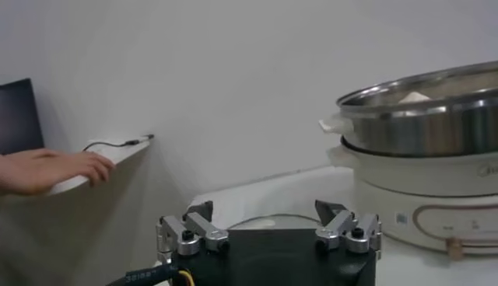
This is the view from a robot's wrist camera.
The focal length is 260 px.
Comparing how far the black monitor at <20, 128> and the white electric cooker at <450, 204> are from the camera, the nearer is the white electric cooker.
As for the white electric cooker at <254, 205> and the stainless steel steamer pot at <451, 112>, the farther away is the white electric cooker.
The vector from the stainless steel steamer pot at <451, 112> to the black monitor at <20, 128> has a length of 1016 mm.
